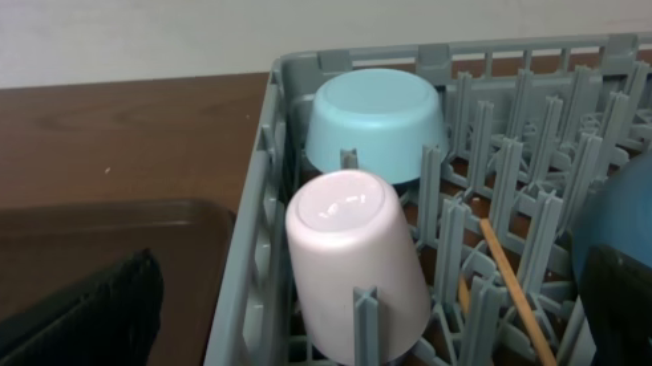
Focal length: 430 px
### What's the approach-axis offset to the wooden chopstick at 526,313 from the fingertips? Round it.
11 centimetres

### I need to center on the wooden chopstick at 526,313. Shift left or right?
Right

